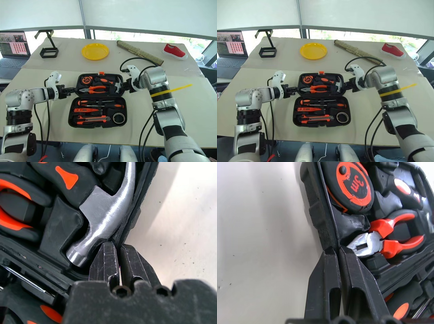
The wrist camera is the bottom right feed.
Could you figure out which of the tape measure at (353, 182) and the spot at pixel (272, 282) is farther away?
Probably the tape measure at (353, 182).
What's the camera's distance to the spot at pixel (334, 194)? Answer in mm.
Its depth is about 107 mm.
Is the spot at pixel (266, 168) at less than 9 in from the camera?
yes
